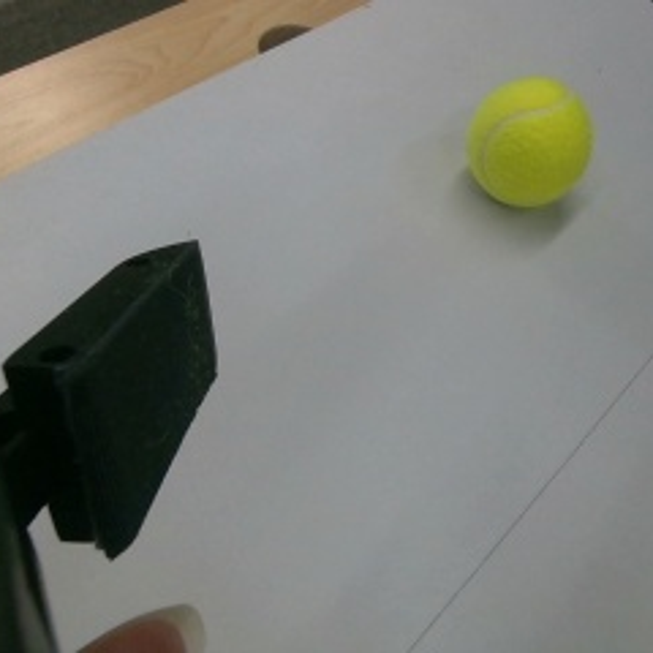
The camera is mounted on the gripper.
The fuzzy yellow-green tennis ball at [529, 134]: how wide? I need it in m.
0.063 m
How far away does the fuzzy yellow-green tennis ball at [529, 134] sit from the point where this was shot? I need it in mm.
291 mm
